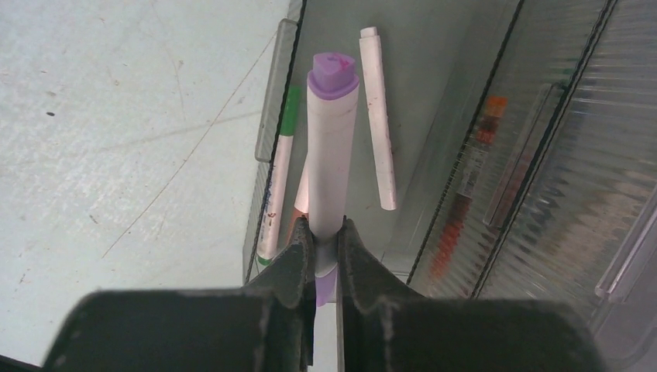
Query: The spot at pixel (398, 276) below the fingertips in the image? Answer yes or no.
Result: yes
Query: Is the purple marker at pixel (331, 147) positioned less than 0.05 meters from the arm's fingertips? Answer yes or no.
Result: no
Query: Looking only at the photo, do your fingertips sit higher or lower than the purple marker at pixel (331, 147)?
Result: lower
